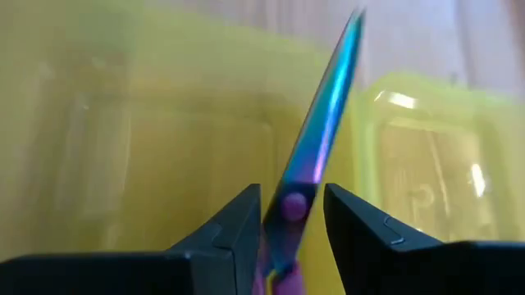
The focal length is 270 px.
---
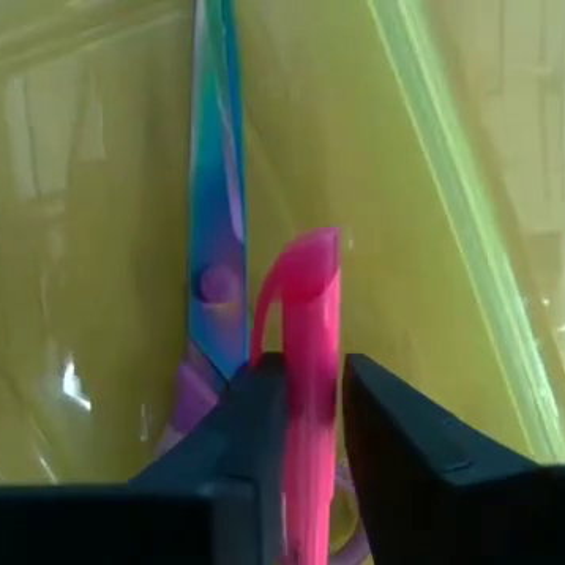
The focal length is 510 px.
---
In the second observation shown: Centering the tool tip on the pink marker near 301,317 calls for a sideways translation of 0.3 centimeters to the left.
